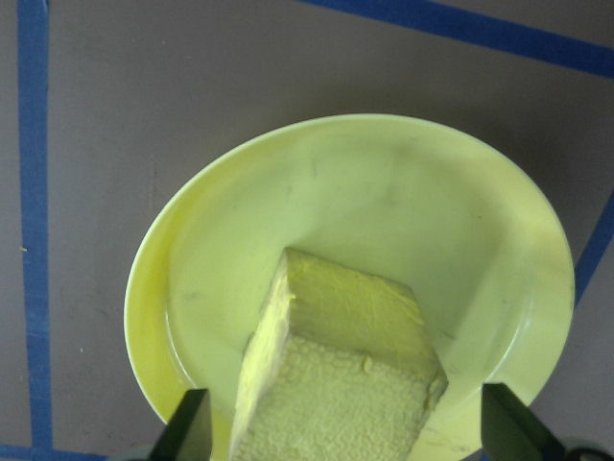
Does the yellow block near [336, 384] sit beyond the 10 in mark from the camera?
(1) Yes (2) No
2
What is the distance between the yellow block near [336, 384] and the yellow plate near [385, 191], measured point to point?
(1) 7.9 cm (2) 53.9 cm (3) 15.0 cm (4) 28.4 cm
1
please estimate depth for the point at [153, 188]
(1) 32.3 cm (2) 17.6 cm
2
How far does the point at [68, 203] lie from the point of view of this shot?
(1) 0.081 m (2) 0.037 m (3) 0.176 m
3
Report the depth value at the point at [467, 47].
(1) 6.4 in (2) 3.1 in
1
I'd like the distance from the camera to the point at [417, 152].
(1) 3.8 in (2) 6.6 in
2
